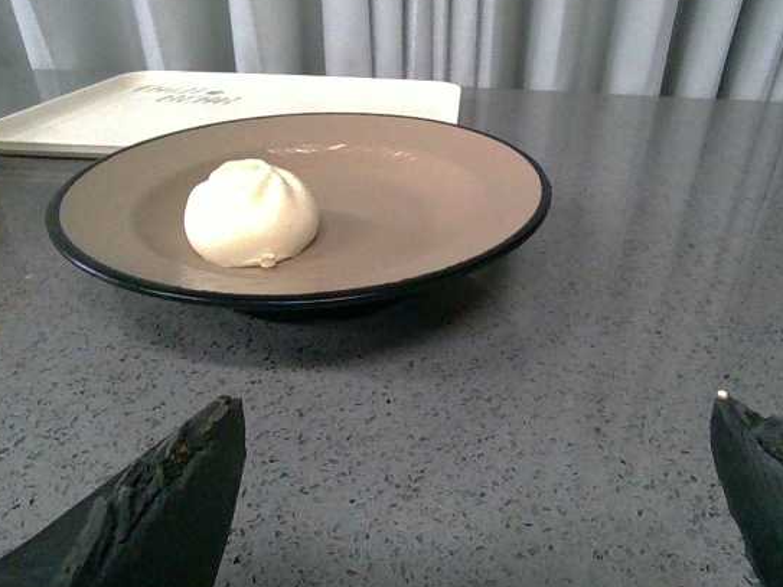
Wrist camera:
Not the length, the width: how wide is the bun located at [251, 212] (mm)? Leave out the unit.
56

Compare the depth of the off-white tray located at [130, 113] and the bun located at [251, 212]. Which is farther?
off-white tray

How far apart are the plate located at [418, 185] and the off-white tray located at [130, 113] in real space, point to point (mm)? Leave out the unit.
388

